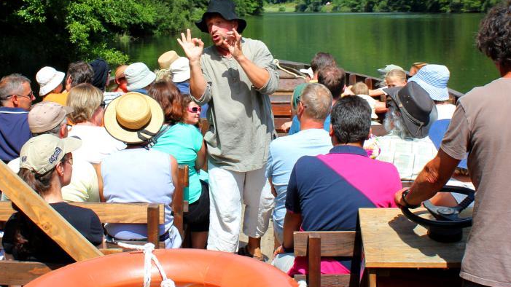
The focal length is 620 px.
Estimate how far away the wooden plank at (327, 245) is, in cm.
273.0
